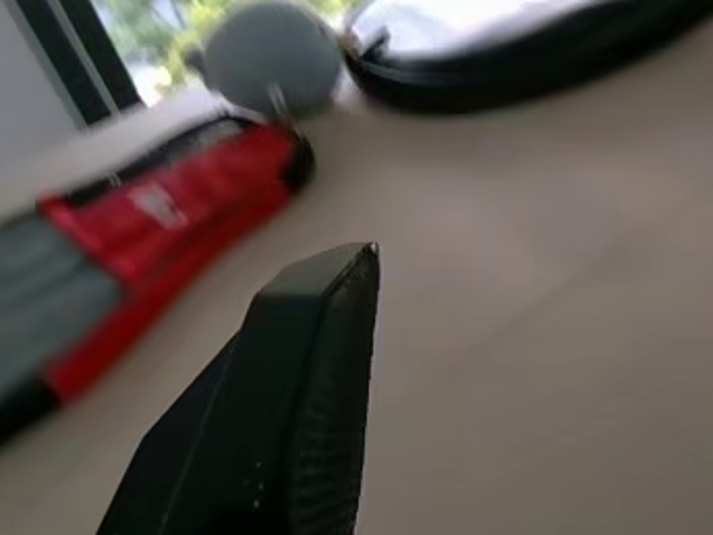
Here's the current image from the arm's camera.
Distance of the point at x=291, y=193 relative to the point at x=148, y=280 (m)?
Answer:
The distance separating the point at x=148, y=280 and the point at x=291, y=193 is roughly 0.084 m.
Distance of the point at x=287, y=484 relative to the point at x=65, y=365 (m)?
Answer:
The distance separating the point at x=65, y=365 and the point at x=287, y=484 is roughly 0.307 m.
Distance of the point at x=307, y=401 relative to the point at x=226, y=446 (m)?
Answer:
The distance separating the point at x=226, y=446 and the point at x=307, y=401 is roughly 0.007 m.
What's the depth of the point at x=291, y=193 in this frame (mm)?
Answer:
From the lens, the point at x=291, y=193 is about 426 mm away.
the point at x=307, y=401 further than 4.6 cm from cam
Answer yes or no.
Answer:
Yes.
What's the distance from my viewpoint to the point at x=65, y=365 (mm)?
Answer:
The point at x=65, y=365 lies at roughly 350 mm from the camera.
